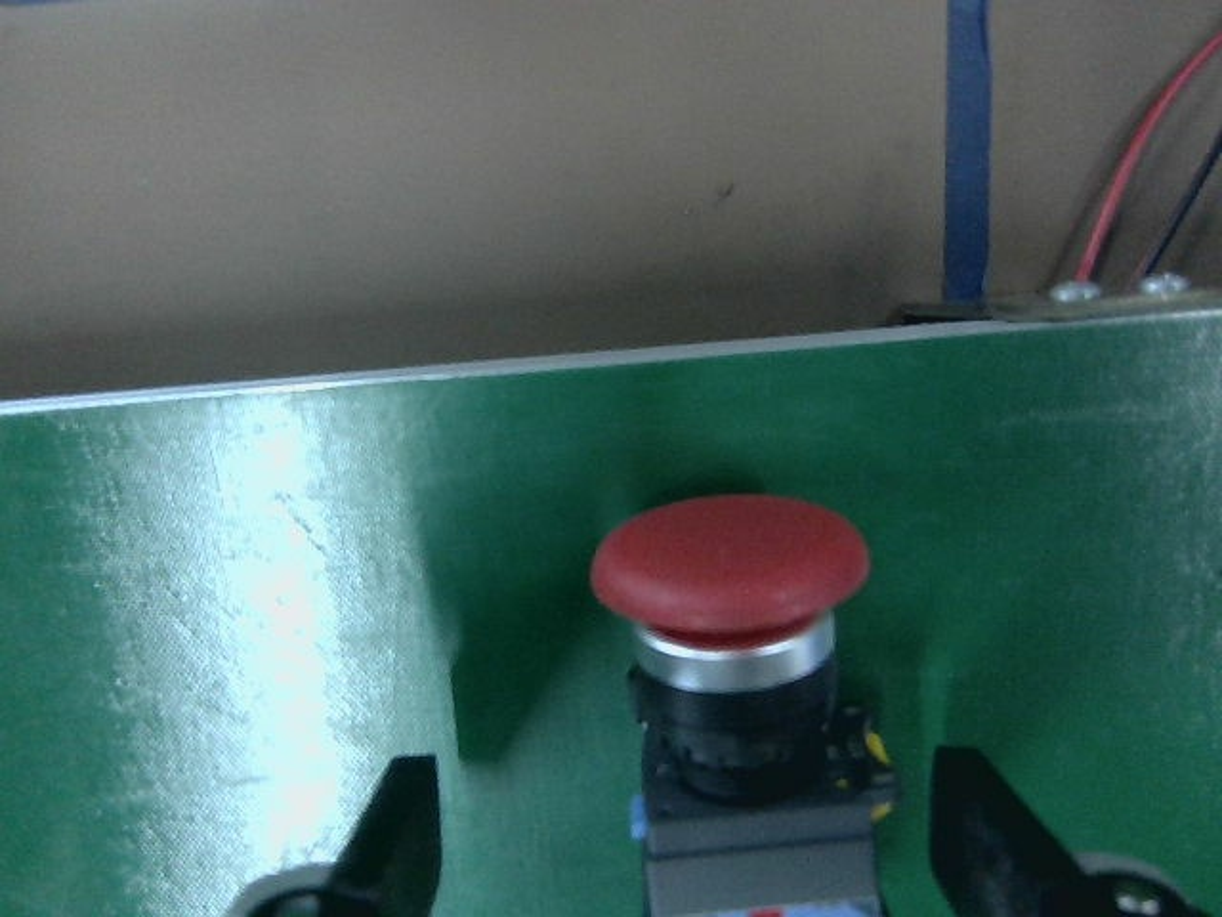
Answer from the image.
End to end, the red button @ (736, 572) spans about 1.6 inches.
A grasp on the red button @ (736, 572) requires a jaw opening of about 0.9 inches.
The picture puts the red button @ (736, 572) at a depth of 5.0 inches.
